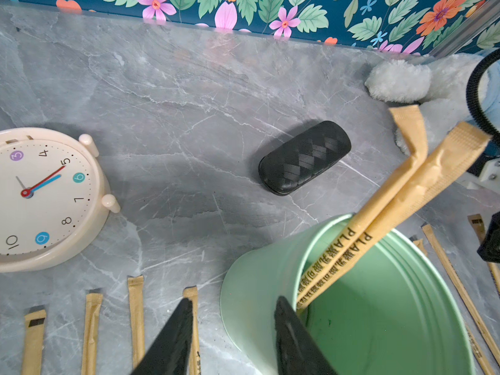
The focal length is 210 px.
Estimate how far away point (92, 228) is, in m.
0.201
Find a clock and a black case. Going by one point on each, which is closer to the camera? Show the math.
Clock: pixel (31, 202), depth ≈ 19.0 cm
Black case: pixel (318, 147), depth ≈ 28.9 cm
Comparison: 19.0 < 28.9
Closer to the camera: clock
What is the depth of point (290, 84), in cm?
37.6
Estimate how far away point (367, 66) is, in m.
0.462
